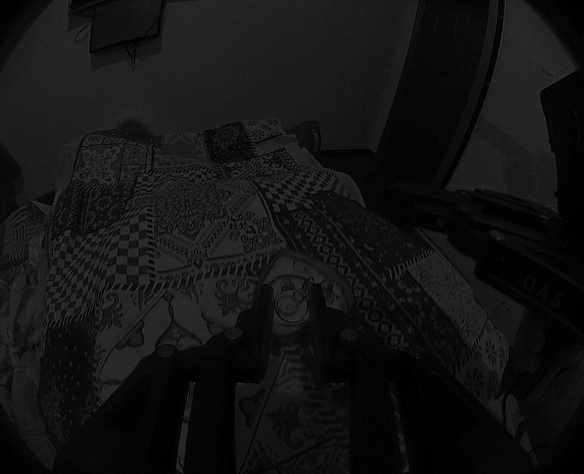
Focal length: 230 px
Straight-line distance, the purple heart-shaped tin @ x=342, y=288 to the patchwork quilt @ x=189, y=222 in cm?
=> Approximately 21.2 centimetres.
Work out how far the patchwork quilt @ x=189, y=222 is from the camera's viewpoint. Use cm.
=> Approximately 28.1 centimetres.
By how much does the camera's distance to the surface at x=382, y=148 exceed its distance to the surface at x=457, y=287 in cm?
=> Approximately 167.4 centimetres.
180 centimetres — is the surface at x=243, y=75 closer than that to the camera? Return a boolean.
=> True
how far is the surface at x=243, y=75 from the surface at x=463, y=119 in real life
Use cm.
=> Approximately 123.6 centimetres.
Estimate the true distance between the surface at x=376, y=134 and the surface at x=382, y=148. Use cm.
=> Approximately 15.6 centimetres.
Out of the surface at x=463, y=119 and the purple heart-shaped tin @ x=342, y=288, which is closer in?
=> The purple heart-shaped tin @ x=342, y=288.
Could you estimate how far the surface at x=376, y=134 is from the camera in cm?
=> Approximately 196.8 centimetres.
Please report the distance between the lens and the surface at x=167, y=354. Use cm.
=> Approximately 6.1 centimetres.
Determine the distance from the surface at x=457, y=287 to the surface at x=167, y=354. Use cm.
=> Approximately 37.0 centimetres.
